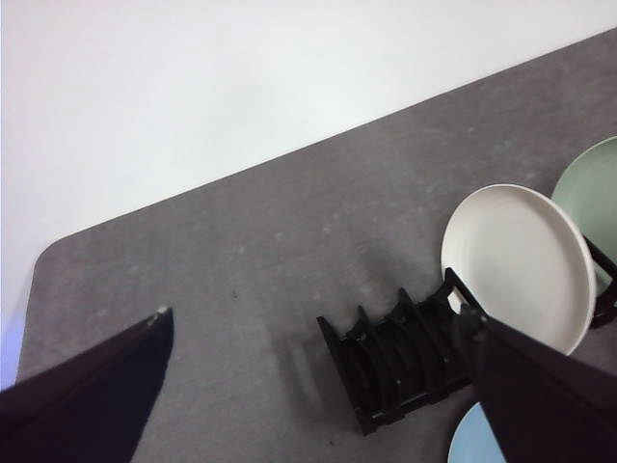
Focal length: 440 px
measured depth of the green plate at 588,206: 21.8 inches.
measured depth of pixel 579,93: 32.8 inches.
measured depth of pixel 377,325: 22.7 inches.
measured depth of pixel 350,420: 20.6 inches.
measured depth of pixel 200,259: 29.4 inches.
measured depth of pixel 160,111: 30.1 inches.
pixel 582,217/pixel 151,88 farther from lens: Pixel 151,88.
